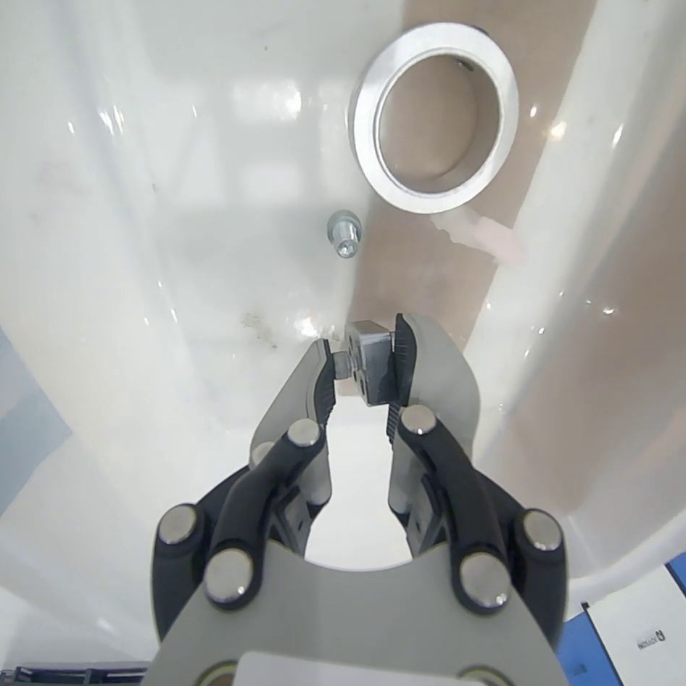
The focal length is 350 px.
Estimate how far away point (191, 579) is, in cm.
6.2
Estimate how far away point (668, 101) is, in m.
0.116
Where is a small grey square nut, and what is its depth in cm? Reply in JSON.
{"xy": [369, 368], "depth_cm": 12.2}
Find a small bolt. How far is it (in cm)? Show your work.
Position in the image: (343, 233)
Opposite edges: (344, 209), (344, 258)
Apparent size = 258 − 209 = 49 px
Actual size ≈ 1.7 cm
Depth = focal length × actual size / apparent size = 350 × 1.7 / 49 = 12.1 cm
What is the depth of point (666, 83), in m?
0.112
